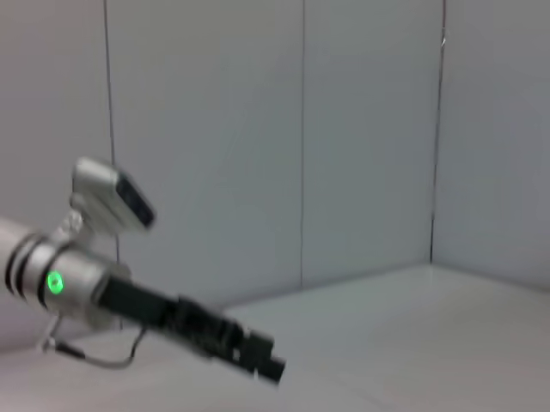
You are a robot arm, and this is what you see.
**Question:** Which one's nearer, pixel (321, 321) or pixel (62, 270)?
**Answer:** pixel (62, 270)

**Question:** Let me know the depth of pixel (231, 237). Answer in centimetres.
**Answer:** 100.8 centimetres

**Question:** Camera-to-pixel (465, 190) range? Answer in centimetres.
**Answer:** 120.3 centimetres

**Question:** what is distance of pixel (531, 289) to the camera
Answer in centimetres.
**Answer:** 109.6 centimetres

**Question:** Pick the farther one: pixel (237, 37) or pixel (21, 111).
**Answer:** pixel (237, 37)

